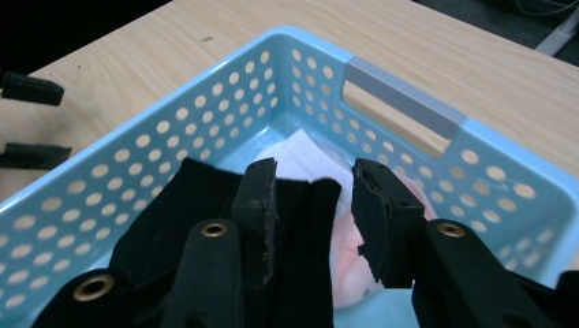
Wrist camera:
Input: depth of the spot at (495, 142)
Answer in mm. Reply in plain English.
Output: The spot at (495, 142) appears at a camera distance of 153 mm.
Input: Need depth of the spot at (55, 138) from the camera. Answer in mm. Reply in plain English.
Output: Looking through the camera, the spot at (55, 138) is about 291 mm away.
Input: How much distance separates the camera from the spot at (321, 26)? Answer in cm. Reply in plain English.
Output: The range from the camera to the spot at (321, 26) is 35.5 cm.
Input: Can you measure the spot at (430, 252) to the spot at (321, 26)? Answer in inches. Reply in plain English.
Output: The distance of the spot at (430, 252) from the spot at (321, 26) is about 13.5 in.
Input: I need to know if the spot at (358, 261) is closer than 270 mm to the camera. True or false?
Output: true
